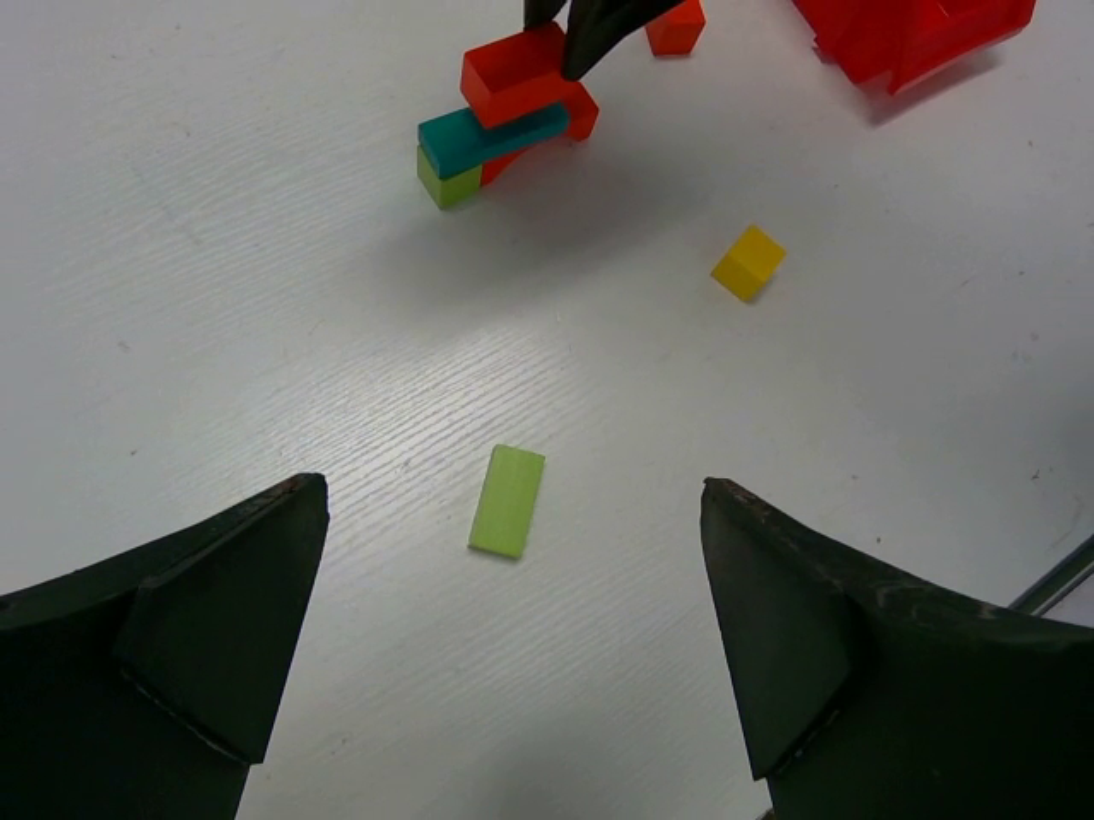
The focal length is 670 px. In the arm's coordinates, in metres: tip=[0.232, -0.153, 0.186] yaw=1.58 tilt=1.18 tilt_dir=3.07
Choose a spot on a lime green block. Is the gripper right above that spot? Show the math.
Lime green block: pixel (503, 516)
Where the gripper would land: (456, 556)
Error right in the picture ≈ 0.021 m
Error up in the picture ≈ 0.018 m
Picture right, in the arm's axes = (cos(yaw), sin(yaw)) = (cos(1.58), sin(1.58)) = (-0.009, 1.000)
Picture up, in the arm's axes = (-sin(yaw), cos(yaw)) = (-1.000, -0.009)
Move = error right · picture right + error up · picture up = 0.021 · (-0.009, 1.000) + 0.018 · (-1.000, -0.009) = (-0.018, 0.021) m
New position = tip + move = (0.232, -0.153) + (-0.018, 0.021) = (0.214, -0.132) m
Distance to move = √((-0.018)² + 0.021²) = 0.028 m
Lined up (within 0.02 m)? 0.028 ≥ 0.02, so no
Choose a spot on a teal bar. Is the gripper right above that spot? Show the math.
Teal bar: pixel (453, 140)
Where the gripper would land: (456, 556)
Error right in the picture ≈ -0.011 m
Error up in the picture ≈ 0.198 m
Picture right, in the arm's axes = (cos(yaw), sin(yaw)) = (cos(1.58), sin(1.58)) = (-0.009, 1.000)
Picture up, in the arm's axes = (-sin(yaw), cos(yaw)) = (-1.000, -0.009)
Move = error right · picture right + error up · picture up = -0.011 · (-0.009, 1.000) + 0.198 · (-1.000, -0.009) = (-0.198, -0.013) m
New position = tip + move = (0.232, -0.153) + (-0.198, -0.013) = (0.034, -0.166) m
Distance to move = √((-0.198)² + (-0.013)²) = 0.198 m
Lined up (within 0.02 m)? 0.198 ≥ 0.02, so no
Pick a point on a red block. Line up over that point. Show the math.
Red block: pixel (510, 77)
Where the gripper would land: (456, 556)
Error right in the picture ≈ 0.012 m
Error up in the picture ≈ 0.207 m
Picture right, in the arm's axes = (cos(yaw), sin(yaw)) = (cos(1.58), sin(1.58)) = (-0.009, 1.000)
Picture up, in the arm's axes = (-sin(yaw), cos(yaw)) = (-1.000, -0.009)
Move = error right · picture right + error up · picture up = 0.012 · (-0.009, 1.000) + 0.207 · (-1.000, -0.009) = (-0.207, 0.010) m
New position = tip + move = (0.232, -0.153) + (-0.207, 0.010) = (0.025, -0.143) m
Distance to move = √((-0.207)² + 0.010²) = 0.207 m
Lined up before the move (within 0.02 m)? 0.207 ≥ 0.02, so no
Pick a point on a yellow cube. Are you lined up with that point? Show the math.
Yellow cube: pixel (754, 257)
Where the gripper would land: (456, 556)
Error right in the picture ≈ 0.149 m
Error up in the picture ≈ 0.157 m
Picture right, in the arm's axes = (cos(yaw), sin(yaw)) = (cos(1.58), sin(1.58)) = (-0.009, 1.000)
Picture up, in the arm's axes = (-sin(yaw), cos(yaw)) = (-1.000, -0.009)
Move = error right · picture right + error up · picture up = 0.149 · (-0.009, 1.000) + 0.157 · (-1.000, -0.009) = (-0.158, 0.148) m
New position = tip + move = (0.232, -0.153) + (-0.158, 0.148) = (0.074, -0.005) m
Distance to move = √((-0.158)² + 0.148²) = 0.216 m
Lined up (within 0.02 m)? 0.216 ≥ 0.02, so no
